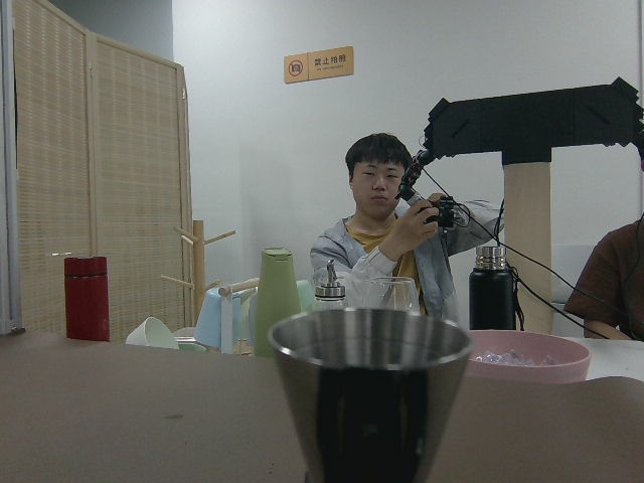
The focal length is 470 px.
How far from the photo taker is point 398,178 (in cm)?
151.0

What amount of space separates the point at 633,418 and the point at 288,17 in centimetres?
267.1

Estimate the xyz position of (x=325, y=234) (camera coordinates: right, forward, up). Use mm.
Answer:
(10, 1585, 32)

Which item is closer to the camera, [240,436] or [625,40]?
[240,436]

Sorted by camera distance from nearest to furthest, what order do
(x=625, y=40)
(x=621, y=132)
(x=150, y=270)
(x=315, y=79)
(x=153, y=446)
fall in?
(x=153, y=446), (x=621, y=132), (x=150, y=270), (x=625, y=40), (x=315, y=79)

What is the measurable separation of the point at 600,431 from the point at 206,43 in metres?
2.917

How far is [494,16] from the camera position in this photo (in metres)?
2.262

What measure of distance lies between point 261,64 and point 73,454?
2.617 m

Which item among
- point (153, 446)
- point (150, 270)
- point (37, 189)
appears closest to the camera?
point (153, 446)

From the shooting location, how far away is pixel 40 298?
135.2 cm

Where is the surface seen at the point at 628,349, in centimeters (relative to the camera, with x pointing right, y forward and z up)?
(63.2, 96.3, -21.8)

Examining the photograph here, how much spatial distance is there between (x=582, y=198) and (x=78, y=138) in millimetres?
2109

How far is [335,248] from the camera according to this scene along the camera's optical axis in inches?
59.85

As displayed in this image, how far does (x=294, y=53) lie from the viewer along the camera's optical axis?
2601 mm

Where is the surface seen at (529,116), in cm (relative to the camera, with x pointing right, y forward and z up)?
(44.5, 100.6, 27.6)

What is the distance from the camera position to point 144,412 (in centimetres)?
41.7

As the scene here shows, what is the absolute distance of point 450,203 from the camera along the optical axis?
4.076 feet

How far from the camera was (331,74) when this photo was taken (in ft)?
8.322

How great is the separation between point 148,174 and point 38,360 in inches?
50.91

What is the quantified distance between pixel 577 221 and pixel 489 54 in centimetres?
90.6

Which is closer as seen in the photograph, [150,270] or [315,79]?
[150,270]

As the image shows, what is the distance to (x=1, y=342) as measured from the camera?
675 mm

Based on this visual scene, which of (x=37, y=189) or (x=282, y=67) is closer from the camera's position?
(x=37, y=189)
